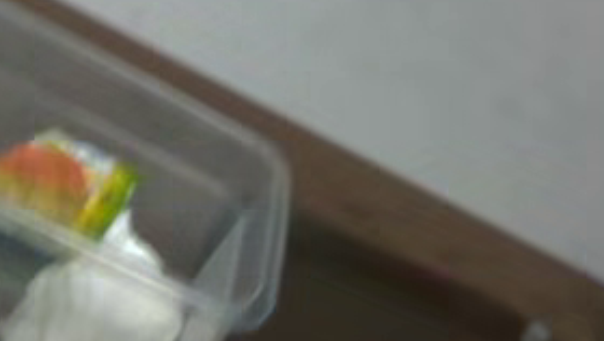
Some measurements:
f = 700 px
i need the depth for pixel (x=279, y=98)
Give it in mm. 643
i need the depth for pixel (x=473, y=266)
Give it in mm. 619
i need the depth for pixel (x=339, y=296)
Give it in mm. 474
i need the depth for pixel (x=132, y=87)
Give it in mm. 344
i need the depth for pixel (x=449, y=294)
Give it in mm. 553
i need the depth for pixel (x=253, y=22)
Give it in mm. 609
